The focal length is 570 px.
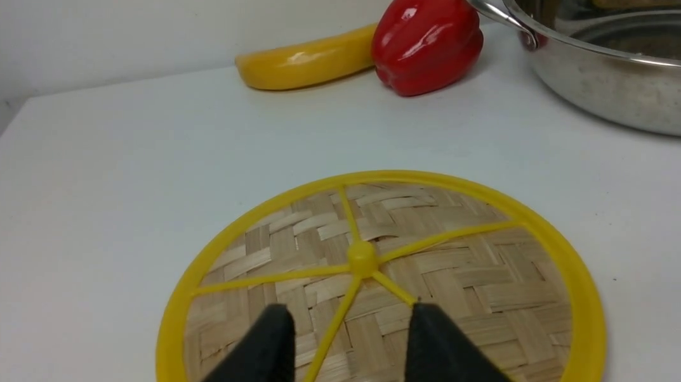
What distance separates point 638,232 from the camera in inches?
12.67

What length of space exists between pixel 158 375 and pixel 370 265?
0.380ft

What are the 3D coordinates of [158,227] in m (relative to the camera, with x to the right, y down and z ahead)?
(-0.121, 0.024, 0.379)

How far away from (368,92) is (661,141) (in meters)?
0.22

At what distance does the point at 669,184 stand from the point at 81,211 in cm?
38.6

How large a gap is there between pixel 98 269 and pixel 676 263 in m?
0.33

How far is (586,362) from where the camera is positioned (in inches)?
9.74

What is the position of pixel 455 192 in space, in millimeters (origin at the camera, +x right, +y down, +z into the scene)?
(70, 1, 350)

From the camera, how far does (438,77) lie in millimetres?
462

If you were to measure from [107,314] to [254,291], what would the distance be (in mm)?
90

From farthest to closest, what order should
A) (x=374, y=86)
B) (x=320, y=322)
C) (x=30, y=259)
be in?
(x=374, y=86) → (x=30, y=259) → (x=320, y=322)

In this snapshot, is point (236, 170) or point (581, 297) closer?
point (581, 297)

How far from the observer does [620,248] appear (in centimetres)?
31.4

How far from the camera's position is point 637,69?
350 millimetres

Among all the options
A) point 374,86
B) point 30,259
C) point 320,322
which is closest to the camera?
point 320,322

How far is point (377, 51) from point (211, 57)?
7.12 inches

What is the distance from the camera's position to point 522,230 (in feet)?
1.03

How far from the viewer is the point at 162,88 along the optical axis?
546 millimetres

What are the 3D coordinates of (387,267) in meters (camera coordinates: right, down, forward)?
(0.024, 0.040, 0.295)

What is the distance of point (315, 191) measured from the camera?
0.37 meters

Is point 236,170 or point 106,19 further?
point 106,19

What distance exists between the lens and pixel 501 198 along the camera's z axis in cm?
34.0

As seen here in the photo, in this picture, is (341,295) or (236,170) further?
(236,170)
